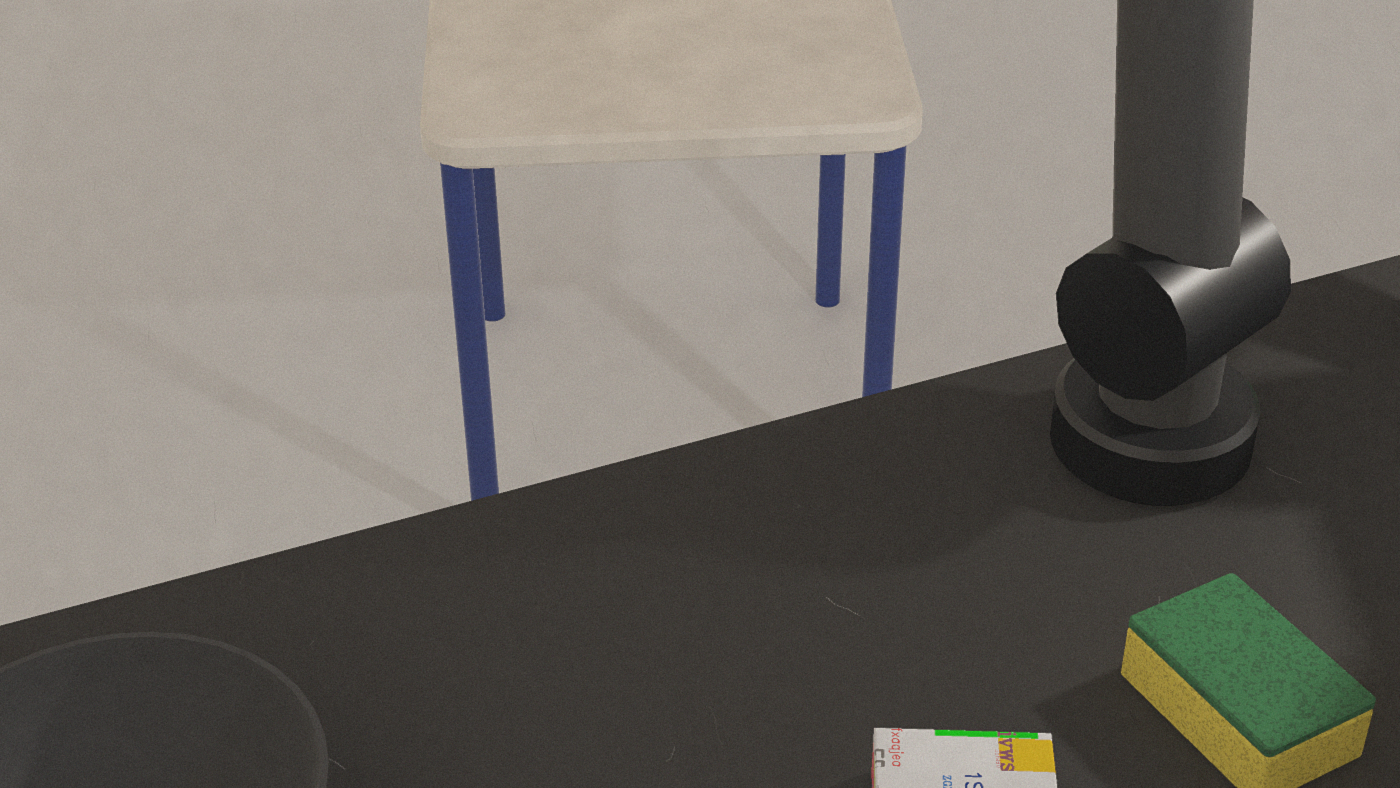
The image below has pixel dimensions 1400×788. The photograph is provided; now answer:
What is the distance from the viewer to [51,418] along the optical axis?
2277 mm

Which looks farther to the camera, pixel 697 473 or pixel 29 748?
pixel 697 473

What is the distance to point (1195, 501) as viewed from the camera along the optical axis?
1.056m

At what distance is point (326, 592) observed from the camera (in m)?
1.013

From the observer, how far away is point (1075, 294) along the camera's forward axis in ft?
3.376

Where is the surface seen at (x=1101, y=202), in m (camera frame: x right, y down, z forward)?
(0.488, -0.233, 2.606)

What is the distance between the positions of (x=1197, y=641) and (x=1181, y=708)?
30mm

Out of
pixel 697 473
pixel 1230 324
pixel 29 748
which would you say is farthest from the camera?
pixel 697 473

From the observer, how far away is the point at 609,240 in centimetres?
254.5

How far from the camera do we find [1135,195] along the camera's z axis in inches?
38.99

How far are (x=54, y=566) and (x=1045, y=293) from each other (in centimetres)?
112.2

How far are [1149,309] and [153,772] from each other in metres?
0.492

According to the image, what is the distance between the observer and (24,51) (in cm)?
292.8

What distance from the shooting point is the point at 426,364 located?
2350mm

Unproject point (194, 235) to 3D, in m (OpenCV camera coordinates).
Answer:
(-0.603, -0.189, 2.559)

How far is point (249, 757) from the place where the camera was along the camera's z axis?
899mm

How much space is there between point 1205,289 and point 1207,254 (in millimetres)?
16

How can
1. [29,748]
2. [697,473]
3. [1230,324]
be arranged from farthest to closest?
[697,473]
[1230,324]
[29,748]

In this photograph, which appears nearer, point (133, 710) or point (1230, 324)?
point (133, 710)

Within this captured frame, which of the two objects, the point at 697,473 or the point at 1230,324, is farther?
the point at 697,473

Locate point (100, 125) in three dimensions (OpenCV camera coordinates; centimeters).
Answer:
(-77.3, -34.6, 276.7)

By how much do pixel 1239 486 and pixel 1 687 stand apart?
23.35 inches

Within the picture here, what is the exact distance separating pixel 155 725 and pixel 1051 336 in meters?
1.612
